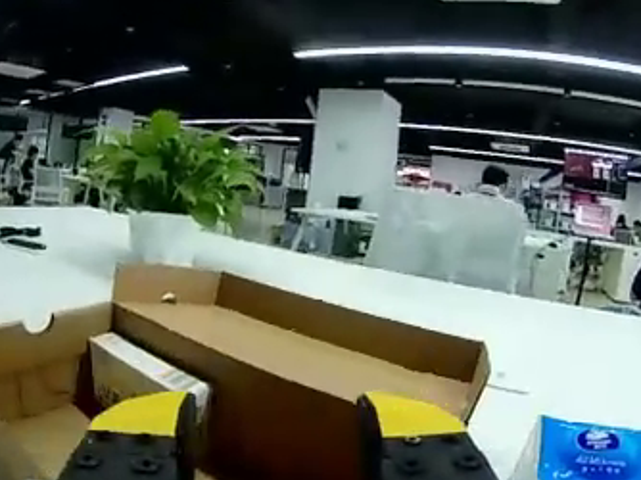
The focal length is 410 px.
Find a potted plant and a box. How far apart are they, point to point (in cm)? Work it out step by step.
Potted plant: at (173, 168), depth ≈ 76.9 cm
Box: at (288, 400), depth ≈ 24.0 cm
Difference across the image ≈ 28.2 cm
Depth difference = 76.9 − 24.0 = 52.9 cm
Straight-line distance = √(difference across the image² + depth difference²) = √(28.2² + 52.9²) = 59.9 cm
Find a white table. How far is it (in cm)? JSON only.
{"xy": [576, 361], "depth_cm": 45.6}
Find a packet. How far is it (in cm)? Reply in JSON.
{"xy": [139, 363], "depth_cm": 28.6}
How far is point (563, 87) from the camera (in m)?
3.577
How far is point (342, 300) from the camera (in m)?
0.767
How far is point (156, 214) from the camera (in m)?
0.776
